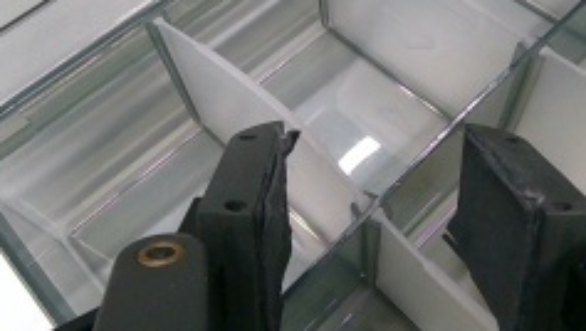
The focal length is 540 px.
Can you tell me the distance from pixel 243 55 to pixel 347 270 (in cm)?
8.3

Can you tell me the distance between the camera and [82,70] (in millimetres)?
109

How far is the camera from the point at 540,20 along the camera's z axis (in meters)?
0.156

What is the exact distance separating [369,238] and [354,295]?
3.7 cm

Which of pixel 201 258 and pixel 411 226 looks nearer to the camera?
pixel 201 258

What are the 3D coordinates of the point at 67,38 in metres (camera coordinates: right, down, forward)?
(-0.070, -0.040, 0.175)

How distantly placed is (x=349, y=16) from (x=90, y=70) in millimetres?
71

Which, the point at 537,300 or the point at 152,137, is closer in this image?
the point at 537,300

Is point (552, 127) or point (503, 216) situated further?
point (552, 127)

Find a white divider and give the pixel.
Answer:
(335, 181)

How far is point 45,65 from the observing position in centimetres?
17.0

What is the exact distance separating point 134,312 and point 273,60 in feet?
0.368

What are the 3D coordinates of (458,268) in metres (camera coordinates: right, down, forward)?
(0.039, 0.024, 0.122)

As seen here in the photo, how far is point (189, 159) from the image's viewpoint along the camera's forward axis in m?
0.146

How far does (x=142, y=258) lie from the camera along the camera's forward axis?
66mm

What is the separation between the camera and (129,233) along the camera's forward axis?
13.7 cm

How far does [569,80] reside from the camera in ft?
0.326

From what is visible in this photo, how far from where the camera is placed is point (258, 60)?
0.522 feet
